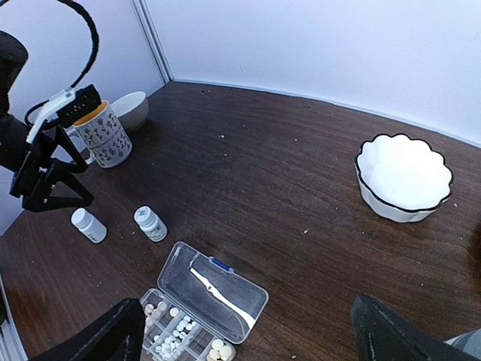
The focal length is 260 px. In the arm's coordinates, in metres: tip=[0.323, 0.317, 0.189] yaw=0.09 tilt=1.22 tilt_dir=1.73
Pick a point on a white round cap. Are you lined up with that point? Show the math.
White round cap: at (80, 218)
Spot straight below the gripper: (282, 355)
Offset right in the image: about -0.271 m
Offset up in the image: about 0.164 m
Image right, in the arm's axes = (cos(yaw), sin(yaw)) = (cos(0.09), sin(0.09)) = (0.996, 0.090)
Image up, in the arm's axes = (-sin(yaw), cos(yaw)) = (-0.090, 0.996)
Move = offset right * image right + offset up * image up = -0.271 * (0.996, 0.090) + 0.164 * (-0.090, 0.996) = (-0.285, 0.139) m
Goal = tip + move = (0.323, 0.317) + (-0.285, 0.139) = (0.038, 0.456) m
Length of the move = sqrt((-0.285)^2 + 0.139^2) = 0.317 m
Lined up (within 0.02 m)? 0.317 >= 0.02, so no
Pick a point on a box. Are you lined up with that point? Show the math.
Box: at (222, 304)
Spot straight below the gripper: (282, 355)
Offset right in the image: about -0.059 m
Offset up in the image: about 0.058 m
Image right, in the arm's axes = (cos(yaw), sin(yaw)) = (cos(0.09), sin(0.09)) = (0.996, 0.090)
Image up, in the arm's axes = (-sin(yaw), cos(yaw)) = (-0.090, 0.996)
Move = offset right * image right + offset up * image up = -0.059 * (0.996, 0.090) + 0.058 * (-0.090, 0.996) = (-0.064, 0.052) m
Goal = tip + move = (0.323, 0.317) + (-0.064, 0.052) = (0.259, 0.369) m
Length of the move = sqrt((-0.064)^2 + 0.052^2) = 0.082 m
Lined up (within 0.02 m)? 0.082 >= 0.02, so no
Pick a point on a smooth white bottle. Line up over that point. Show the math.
Smooth white bottle: at (149, 222)
Spot straight below the gripper: (282, 355)
Offset right in the image: about -0.154 m
Offset up in the image: about 0.159 m
Image right, in the arm's axes = (cos(yaw), sin(yaw)) = (cos(0.09), sin(0.09)) = (0.996, 0.090)
Image up, in the arm's axes = (-sin(yaw), cos(yaw)) = (-0.090, 0.996)
Move = offset right * image right + offset up * image up = -0.154 * (0.996, 0.090) + 0.159 * (-0.090, 0.996) = (-0.168, 0.145) m
Goal = tip + move = (0.323, 0.317) + (-0.168, 0.145) = (0.155, 0.462) m
Length of the move = sqrt((-0.168)^2 + 0.145^2) = 0.222 m
Lined up already (within 0.02 m)? 0.222 >= 0.02, so no
